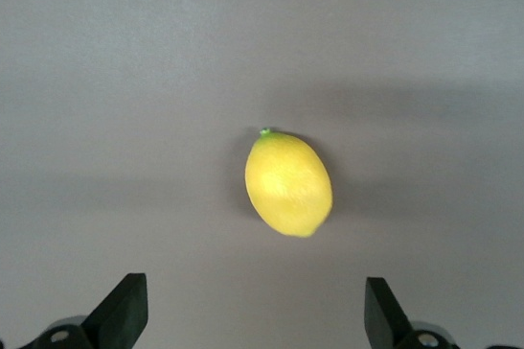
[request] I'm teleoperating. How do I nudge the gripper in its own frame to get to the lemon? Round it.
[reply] Right: 2 cm, then up: 3 cm, then forward: 13 cm.
